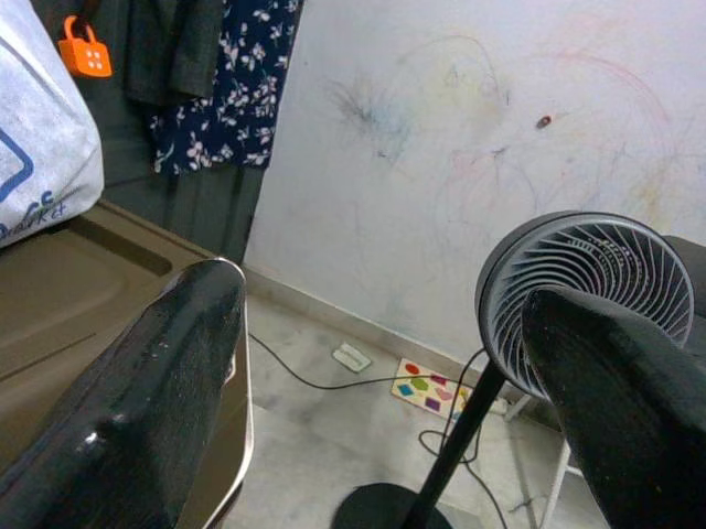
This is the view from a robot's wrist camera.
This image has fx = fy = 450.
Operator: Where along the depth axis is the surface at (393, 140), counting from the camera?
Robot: The depth is 1350 mm.
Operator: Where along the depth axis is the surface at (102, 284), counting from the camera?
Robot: The depth is 304 mm.
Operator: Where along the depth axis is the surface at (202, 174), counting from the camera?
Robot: The depth is 1162 mm.
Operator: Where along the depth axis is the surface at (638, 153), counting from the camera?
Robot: The depth is 1199 mm.
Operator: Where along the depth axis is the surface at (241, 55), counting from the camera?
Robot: The depth is 1017 mm.
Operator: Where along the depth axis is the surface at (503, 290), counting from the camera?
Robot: The depth is 592 mm.
